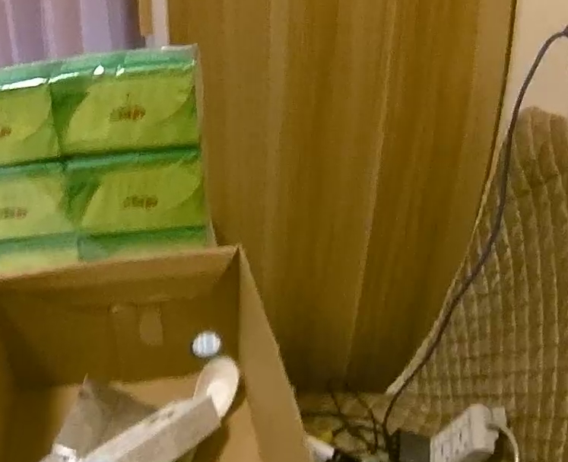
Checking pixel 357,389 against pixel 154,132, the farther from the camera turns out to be pixel 357,389.
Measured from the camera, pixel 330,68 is 0.77 metres away.
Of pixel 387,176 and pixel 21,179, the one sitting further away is pixel 387,176.
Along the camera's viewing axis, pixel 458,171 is 0.90 metres out.
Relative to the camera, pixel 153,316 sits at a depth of 0.46 metres.
